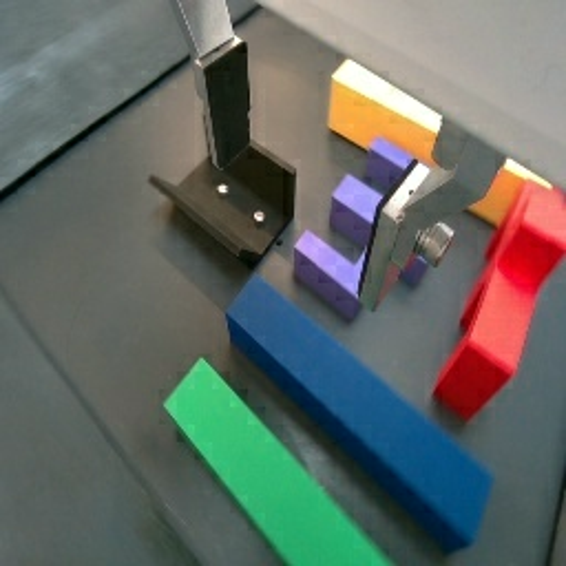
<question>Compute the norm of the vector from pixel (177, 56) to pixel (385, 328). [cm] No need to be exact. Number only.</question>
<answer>41</answer>
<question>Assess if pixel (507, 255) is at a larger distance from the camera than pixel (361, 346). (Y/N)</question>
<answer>N</answer>
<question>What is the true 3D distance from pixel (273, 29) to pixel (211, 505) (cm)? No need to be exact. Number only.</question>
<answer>52</answer>
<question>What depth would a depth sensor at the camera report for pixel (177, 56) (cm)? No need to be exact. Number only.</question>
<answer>49</answer>
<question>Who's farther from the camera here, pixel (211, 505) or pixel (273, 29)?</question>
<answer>pixel (273, 29)</answer>
